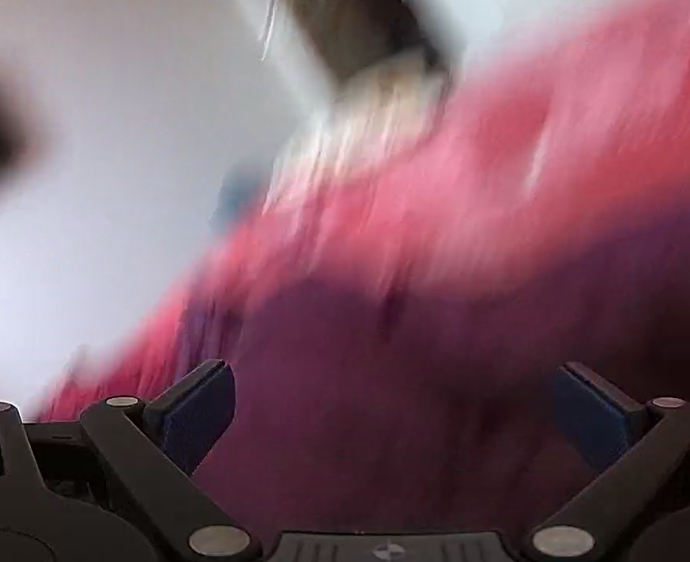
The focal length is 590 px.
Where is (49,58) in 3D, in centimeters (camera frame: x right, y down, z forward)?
(-117.9, -83.2, 194.0)

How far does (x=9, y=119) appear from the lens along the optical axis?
1.72 metres

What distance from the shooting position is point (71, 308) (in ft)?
6.04

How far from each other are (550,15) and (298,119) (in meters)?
1.40

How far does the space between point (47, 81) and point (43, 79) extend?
1.7 cm

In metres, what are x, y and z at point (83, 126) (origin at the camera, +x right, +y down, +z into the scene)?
(-1.020, -0.570, 2.023)

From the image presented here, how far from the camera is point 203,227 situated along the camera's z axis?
92.82 inches

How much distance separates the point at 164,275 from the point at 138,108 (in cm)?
70.9

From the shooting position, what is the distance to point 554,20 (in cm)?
207.9

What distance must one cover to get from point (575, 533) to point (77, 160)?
7.309 ft

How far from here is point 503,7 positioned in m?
2.15

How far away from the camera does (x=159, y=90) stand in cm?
233.3

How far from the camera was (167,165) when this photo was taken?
2.30 meters

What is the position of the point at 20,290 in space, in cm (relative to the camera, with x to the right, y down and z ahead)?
(-108.0, 4.6, 171.2)

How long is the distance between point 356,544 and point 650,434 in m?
0.05

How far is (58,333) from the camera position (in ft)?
5.86

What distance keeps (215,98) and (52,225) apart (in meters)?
1.05

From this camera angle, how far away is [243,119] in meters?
2.67
